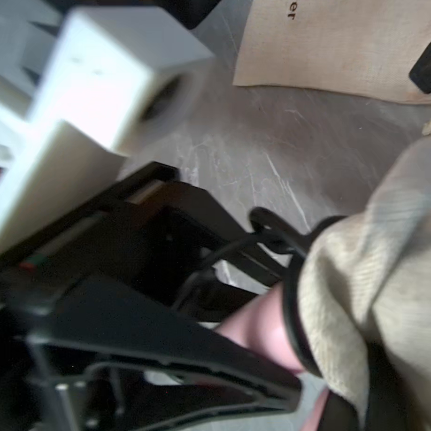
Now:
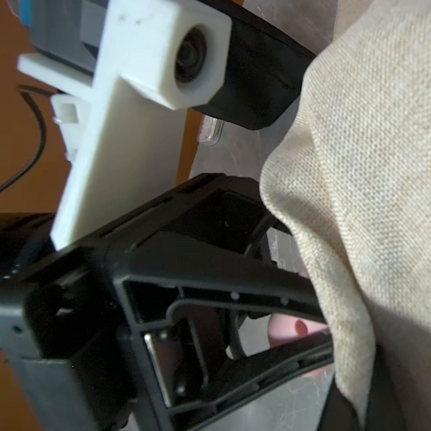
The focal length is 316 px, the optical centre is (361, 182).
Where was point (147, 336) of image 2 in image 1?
moved
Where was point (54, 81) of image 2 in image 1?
moved
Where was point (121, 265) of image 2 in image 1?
moved
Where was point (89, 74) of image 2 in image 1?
moved
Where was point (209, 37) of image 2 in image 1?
moved
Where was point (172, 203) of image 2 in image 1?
moved
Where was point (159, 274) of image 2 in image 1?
moved
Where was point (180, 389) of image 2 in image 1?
moved
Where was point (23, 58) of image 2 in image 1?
moved
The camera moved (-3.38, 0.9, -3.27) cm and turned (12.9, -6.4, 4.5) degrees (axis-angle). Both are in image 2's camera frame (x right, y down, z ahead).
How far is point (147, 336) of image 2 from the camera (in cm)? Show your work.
Match in image 1: it moved, so can't triangulate
Estimated depth ≈ 9.7 cm
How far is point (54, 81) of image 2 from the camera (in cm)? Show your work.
Match in image 1: it moved, so can't triangulate
Estimated depth ≈ 9.6 cm
